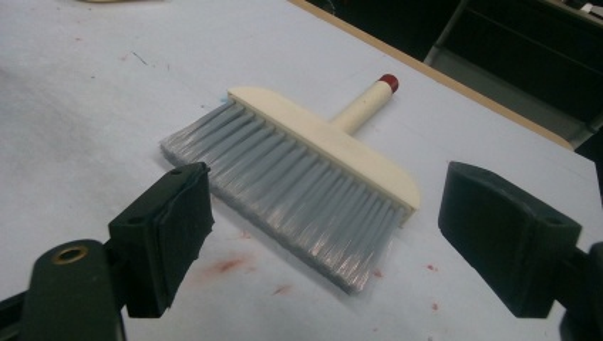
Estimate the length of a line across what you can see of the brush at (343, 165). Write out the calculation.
Actual span ≈ 15.5 cm
Endpoints: (239, 87), (409, 215)
Apparent span = √((409 − 239)² + (215 − 87)²) = 213 px
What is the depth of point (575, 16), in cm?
86.2
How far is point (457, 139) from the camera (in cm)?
32.0
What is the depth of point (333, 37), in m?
0.42
